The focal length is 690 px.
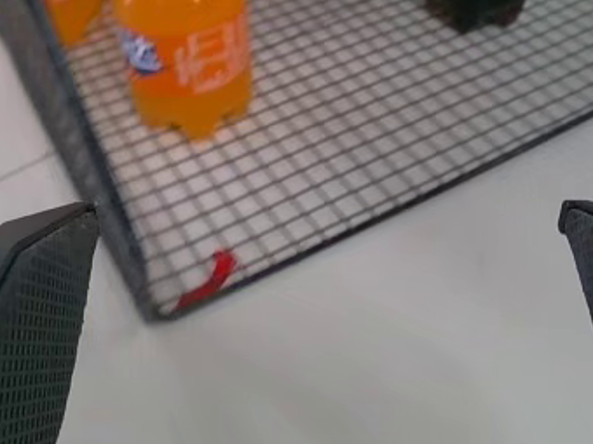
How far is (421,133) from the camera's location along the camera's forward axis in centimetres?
33.9

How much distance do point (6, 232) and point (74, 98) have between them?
11.2 cm

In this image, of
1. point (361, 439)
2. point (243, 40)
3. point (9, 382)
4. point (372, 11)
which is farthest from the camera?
point (372, 11)

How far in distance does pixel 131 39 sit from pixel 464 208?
0.165 meters

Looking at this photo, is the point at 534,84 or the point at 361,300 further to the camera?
the point at 534,84

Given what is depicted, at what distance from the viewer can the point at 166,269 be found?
11.29 inches

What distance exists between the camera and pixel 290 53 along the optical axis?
1.276 feet

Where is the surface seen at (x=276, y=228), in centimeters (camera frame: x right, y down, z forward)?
(-0.9, 0.3, 30.0)

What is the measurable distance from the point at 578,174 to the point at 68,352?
10.81 inches

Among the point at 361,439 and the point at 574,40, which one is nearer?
the point at 361,439

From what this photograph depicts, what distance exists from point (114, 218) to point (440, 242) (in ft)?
0.450

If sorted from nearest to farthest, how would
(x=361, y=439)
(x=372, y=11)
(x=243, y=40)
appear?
1. (x=361, y=439)
2. (x=243, y=40)
3. (x=372, y=11)

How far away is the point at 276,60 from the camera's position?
38.6cm

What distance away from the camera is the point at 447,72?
0.372 meters

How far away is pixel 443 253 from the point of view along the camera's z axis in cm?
28.7

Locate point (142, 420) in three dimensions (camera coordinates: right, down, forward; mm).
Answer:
(-54, 69, 242)

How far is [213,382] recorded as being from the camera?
251 millimetres

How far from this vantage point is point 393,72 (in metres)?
0.374

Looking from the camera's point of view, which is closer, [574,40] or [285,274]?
[285,274]

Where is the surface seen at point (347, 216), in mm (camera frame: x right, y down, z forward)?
(22, -2, 303)

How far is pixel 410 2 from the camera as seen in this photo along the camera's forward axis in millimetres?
418

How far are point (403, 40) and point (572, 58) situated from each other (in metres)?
0.093

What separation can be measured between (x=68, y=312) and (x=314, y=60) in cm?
31.2
